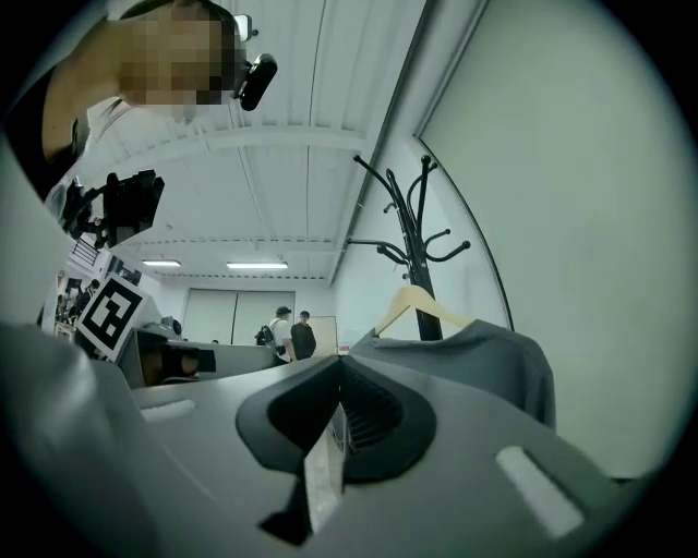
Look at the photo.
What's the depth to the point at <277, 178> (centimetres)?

168.7cm

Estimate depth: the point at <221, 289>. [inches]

166.6in

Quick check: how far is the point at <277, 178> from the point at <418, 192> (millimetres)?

1617mm

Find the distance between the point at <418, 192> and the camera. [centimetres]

90.6cm

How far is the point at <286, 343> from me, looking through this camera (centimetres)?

202.2cm

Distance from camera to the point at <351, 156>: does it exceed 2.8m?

no

